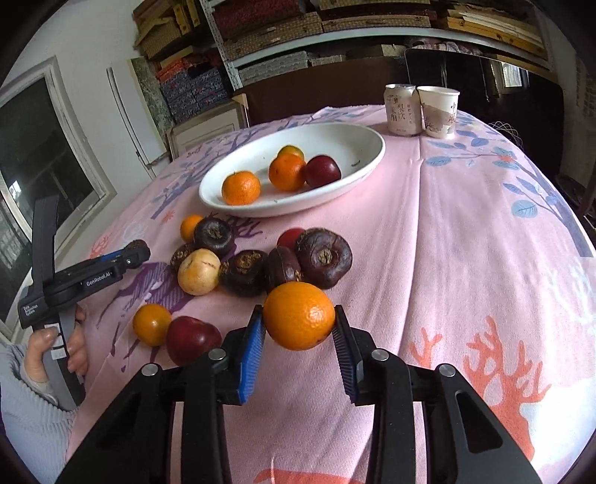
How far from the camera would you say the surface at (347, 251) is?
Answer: About 164 millimeters
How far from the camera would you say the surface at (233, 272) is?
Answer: About 177 millimeters
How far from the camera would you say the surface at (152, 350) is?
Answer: About 165 millimeters
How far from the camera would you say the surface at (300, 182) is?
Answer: About 248 millimeters
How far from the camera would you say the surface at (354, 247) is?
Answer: About 189 millimeters
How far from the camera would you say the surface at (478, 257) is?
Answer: About 138 millimeters
